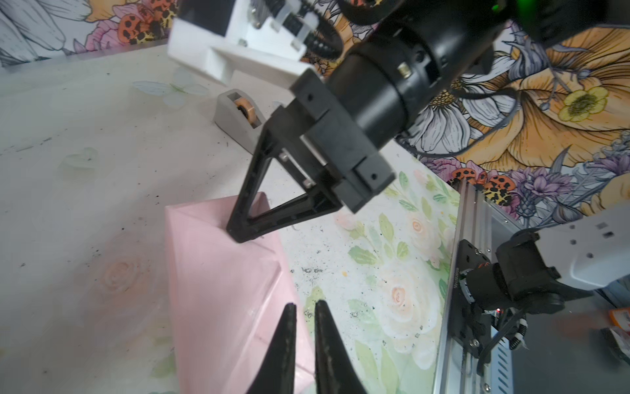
- the pink paper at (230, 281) ahead of fingertips along the approach axis: 4.1 cm
- L/R of the pink paper w.r.t. gripper: left
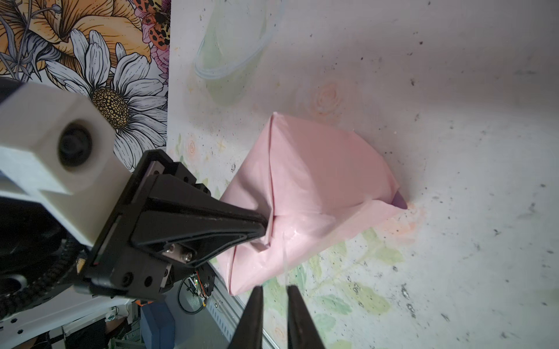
- the pink paper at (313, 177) ahead of fingertips along the approach axis: 4.4 cm
- L/R of the pink paper w.r.t. gripper: right
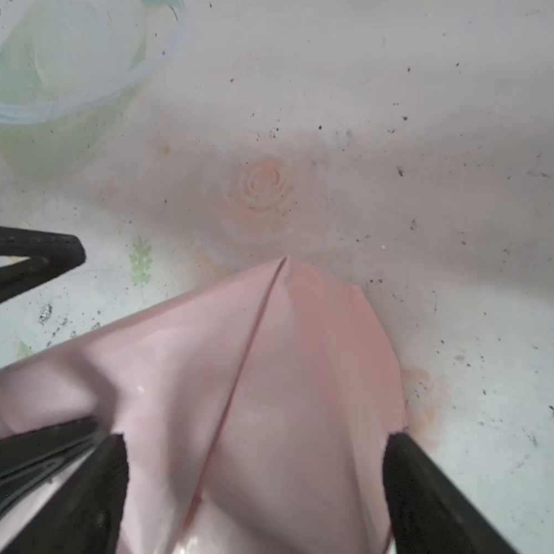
- the pink paper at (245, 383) ahead of fingertips along the approach axis: 1.4 cm
